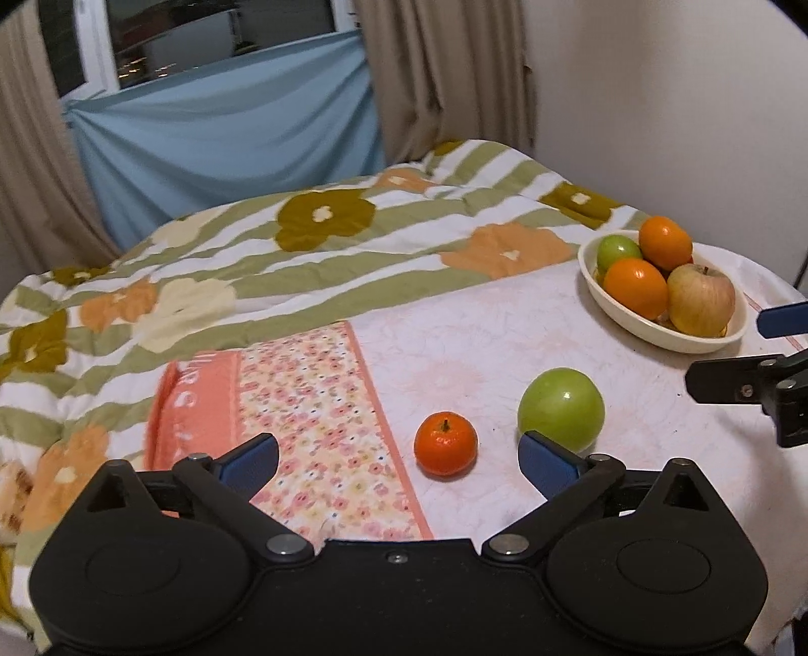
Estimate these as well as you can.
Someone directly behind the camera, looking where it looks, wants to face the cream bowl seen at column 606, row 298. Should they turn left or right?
right
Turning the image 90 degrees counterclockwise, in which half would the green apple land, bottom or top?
top
